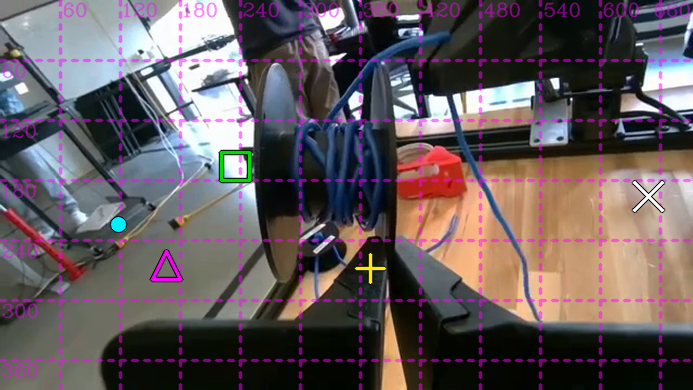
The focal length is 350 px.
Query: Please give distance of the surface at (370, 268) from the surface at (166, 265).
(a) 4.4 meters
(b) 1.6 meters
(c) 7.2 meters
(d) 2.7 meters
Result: (d)
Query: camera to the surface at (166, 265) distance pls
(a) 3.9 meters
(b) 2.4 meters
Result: (b)
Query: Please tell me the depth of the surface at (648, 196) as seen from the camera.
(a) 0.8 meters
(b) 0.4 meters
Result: (b)
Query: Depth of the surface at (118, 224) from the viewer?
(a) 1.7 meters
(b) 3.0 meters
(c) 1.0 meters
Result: (b)
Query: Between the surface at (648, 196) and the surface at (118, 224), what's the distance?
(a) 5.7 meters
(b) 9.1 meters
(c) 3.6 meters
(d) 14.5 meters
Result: (c)
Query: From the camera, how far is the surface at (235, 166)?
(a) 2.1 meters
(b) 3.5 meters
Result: (b)
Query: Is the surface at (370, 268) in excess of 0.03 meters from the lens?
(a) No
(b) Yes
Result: (b)
